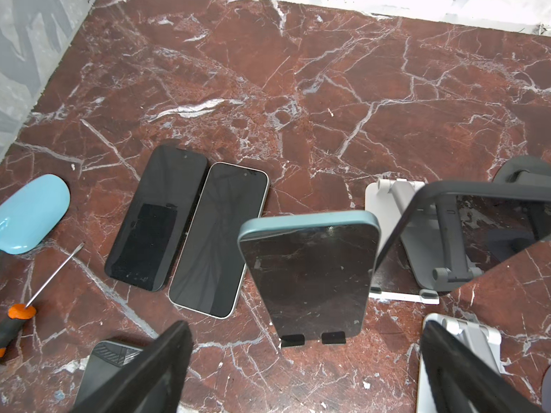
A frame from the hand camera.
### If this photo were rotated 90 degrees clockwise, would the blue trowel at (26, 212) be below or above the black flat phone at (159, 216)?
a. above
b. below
a

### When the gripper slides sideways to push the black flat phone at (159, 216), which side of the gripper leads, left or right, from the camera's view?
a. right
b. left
b

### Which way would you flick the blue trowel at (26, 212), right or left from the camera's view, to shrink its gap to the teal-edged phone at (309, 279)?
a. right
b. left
a

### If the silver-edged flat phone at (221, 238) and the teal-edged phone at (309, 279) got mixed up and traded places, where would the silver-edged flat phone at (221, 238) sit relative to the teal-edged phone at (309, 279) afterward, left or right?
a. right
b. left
a

